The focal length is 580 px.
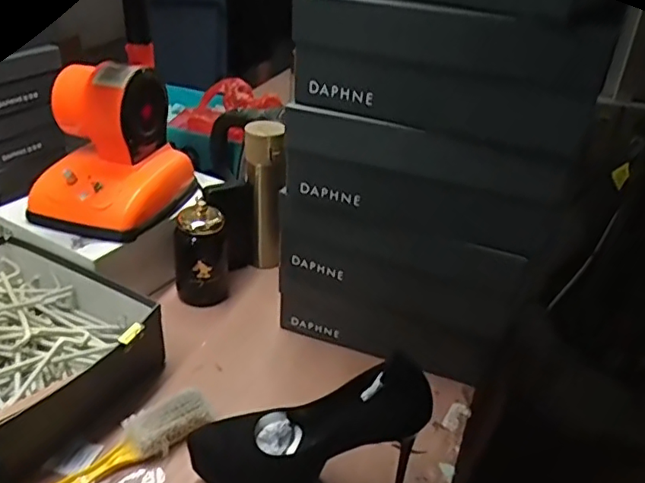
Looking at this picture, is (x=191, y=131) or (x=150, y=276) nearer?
(x=150, y=276)

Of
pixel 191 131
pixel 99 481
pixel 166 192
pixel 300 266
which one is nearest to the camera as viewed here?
pixel 99 481

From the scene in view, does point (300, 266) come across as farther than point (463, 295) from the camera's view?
Yes

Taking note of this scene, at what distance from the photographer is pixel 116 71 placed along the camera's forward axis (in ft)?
2.676

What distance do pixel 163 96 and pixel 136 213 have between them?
193mm

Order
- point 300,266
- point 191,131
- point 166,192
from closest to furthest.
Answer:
point 300,266, point 166,192, point 191,131

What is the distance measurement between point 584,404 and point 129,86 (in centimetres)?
82.9

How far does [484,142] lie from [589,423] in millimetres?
570

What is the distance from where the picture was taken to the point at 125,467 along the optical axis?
630 millimetres

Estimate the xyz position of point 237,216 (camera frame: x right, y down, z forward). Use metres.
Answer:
(-0.139, -0.040, 0.954)

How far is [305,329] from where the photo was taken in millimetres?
820

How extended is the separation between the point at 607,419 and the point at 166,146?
81.2 centimetres

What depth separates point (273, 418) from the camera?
23.35 inches

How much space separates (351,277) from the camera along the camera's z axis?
28.42 inches

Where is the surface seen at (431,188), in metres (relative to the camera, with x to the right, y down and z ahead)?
(0.119, -0.057, 0.635)

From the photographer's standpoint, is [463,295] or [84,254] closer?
[463,295]

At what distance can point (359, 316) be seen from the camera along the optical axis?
2.514 ft

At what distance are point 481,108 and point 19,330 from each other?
59.9 cm

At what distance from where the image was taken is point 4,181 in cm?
102.8

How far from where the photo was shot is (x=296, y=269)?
0.759 meters

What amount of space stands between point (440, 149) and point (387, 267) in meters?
0.149

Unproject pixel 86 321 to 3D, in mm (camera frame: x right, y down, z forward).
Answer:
(-322, 109, 796)

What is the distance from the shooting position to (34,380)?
0.695m
